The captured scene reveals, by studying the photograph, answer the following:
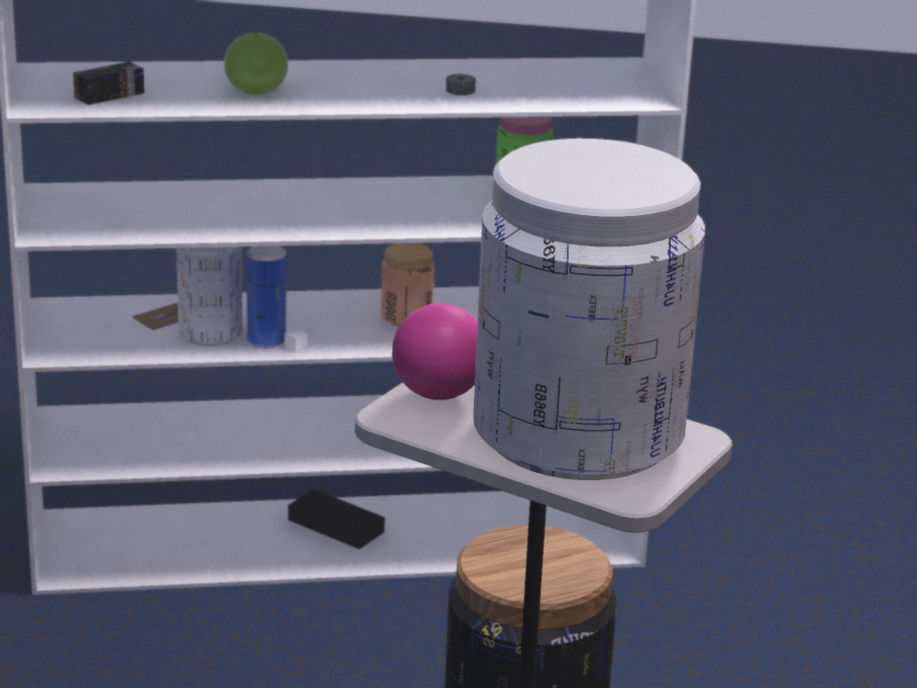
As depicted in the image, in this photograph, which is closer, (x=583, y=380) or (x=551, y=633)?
(x=583, y=380)

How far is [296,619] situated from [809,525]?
0.807 metres

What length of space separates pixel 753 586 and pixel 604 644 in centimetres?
192.0

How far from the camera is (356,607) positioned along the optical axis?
278.9 cm

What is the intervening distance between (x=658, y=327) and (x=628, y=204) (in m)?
0.050

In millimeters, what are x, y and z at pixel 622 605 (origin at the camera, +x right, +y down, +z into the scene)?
(230, 365, 2821)

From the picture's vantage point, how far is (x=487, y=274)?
0.769 metres

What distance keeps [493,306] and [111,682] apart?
195.3 centimetres

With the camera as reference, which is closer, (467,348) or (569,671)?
(467,348)

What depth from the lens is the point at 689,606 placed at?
2.825 m

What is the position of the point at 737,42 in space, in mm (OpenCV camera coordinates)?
(725, -784, 5246)

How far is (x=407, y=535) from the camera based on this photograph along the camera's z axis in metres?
2.956

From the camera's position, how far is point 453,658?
1.011 metres

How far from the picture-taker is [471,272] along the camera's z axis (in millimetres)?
3841

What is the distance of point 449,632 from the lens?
1012 millimetres

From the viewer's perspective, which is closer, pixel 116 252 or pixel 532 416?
pixel 532 416

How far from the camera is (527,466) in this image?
78.2 cm
